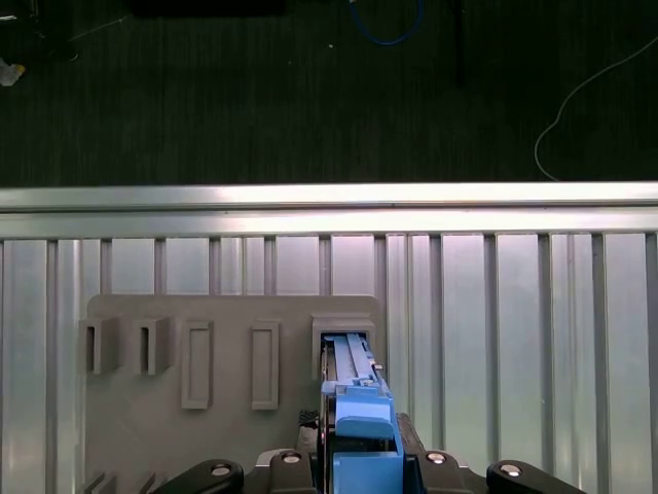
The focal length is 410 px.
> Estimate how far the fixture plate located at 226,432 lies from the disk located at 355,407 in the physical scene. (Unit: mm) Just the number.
198
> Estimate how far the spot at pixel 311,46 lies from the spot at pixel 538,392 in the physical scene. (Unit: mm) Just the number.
1090
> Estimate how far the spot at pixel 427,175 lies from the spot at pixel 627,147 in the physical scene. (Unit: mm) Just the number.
574
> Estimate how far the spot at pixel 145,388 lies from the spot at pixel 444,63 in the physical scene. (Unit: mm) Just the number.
1143
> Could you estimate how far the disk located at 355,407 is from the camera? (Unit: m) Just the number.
0.12
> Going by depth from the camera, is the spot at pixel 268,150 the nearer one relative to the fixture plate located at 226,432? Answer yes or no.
no
